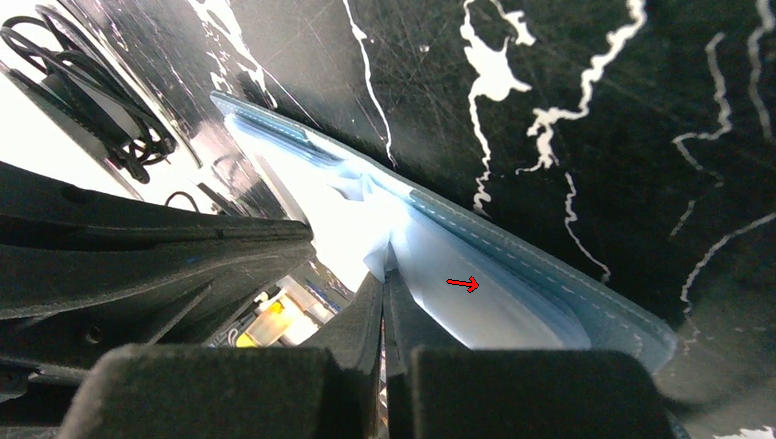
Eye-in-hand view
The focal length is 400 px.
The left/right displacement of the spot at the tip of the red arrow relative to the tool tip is 2.3 centimeters to the right.
